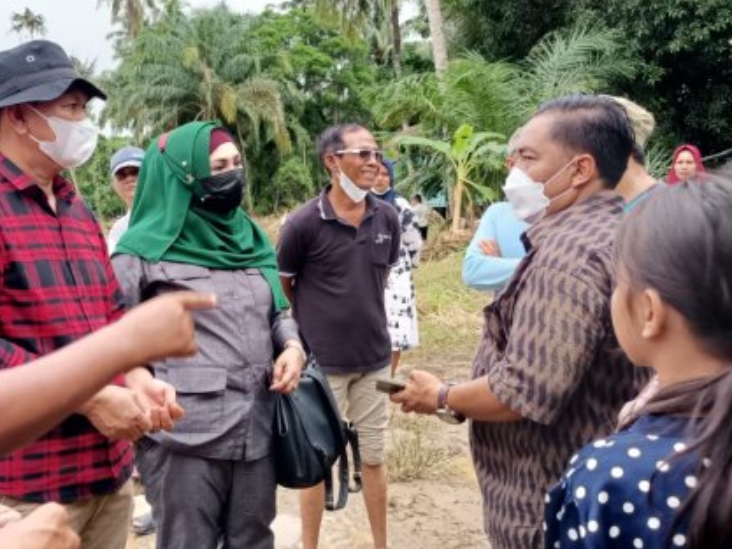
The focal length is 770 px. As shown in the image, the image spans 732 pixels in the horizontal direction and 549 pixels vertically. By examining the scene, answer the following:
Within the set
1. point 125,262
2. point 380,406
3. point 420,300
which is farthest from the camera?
point 420,300

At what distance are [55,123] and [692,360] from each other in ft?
5.84

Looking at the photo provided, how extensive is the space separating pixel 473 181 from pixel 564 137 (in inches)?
409

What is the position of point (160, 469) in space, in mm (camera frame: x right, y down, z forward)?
(-670, 636, 2452)

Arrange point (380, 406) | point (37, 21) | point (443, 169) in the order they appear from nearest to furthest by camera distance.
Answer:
point (380, 406)
point (443, 169)
point (37, 21)

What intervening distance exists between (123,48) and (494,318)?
27336mm

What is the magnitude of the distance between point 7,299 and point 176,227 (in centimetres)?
67

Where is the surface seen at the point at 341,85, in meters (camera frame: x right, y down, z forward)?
(-0.85, -6.22, 25.29)

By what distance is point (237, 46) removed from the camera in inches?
919

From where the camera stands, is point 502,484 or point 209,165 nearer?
point 502,484

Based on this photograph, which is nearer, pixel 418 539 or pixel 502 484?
pixel 502 484

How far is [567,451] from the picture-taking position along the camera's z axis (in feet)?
6.67

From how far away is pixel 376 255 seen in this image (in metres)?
3.77

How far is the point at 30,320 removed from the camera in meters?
2.04

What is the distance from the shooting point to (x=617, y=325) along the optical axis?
1.54 metres

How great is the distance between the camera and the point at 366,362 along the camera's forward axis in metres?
3.67

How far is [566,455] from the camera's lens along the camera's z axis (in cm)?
204

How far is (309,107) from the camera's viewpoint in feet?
82.2

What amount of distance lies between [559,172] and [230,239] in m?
1.08

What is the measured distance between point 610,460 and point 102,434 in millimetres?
1329

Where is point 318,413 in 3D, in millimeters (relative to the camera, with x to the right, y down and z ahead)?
(-169, 478, 2671)

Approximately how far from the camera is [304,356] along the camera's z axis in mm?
2637

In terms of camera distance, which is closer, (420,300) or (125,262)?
(125,262)
